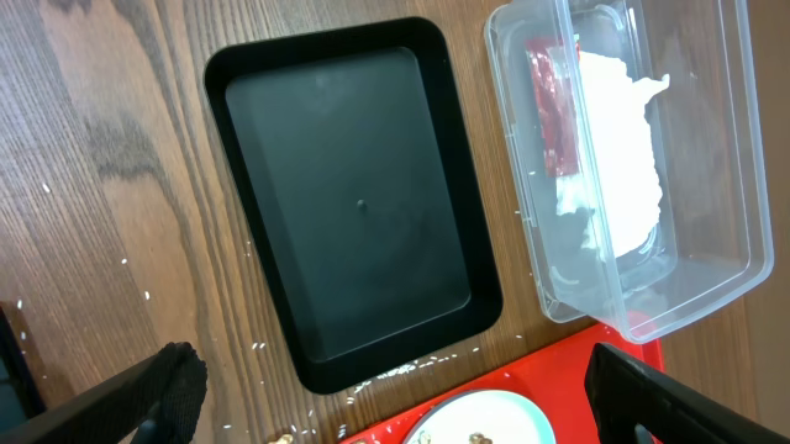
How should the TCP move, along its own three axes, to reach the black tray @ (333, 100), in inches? Left: 2.1 inches / up: 0.6 inches / forward: 11.0 inches
